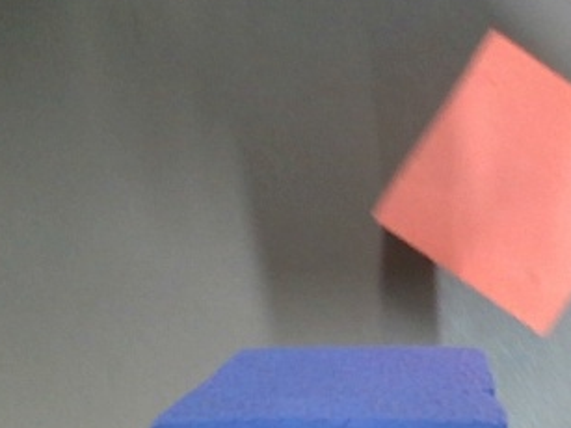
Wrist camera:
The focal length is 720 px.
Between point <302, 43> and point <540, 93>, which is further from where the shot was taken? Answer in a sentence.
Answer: In this photo, of point <540, 93> and point <302, 43>, the more distant one is point <302, 43>.
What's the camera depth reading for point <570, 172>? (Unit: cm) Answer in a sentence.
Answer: As far as I can tell, point <570, 172> is 18.9 cm from the camera.
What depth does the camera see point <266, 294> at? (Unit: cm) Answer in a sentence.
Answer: The z-distance from the camera to point <266, 294> is 27.2 cm.
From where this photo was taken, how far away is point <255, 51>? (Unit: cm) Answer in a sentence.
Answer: From the viewpoint of this photo, point <255, 51> is 26.2 cm away.
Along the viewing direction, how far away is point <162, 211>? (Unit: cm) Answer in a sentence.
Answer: Point <162, 211> has a depth from the camera of 27.6 cm.
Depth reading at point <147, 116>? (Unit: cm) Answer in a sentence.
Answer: Looking through the camera, point <147, 116> is about 27.3 cm away.
